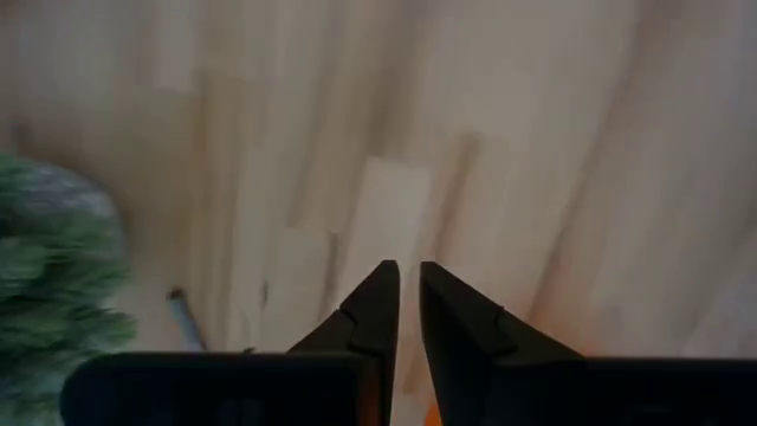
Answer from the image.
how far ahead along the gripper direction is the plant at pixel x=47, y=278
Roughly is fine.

About 3cm, forward only.

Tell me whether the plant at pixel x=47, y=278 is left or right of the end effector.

Left.

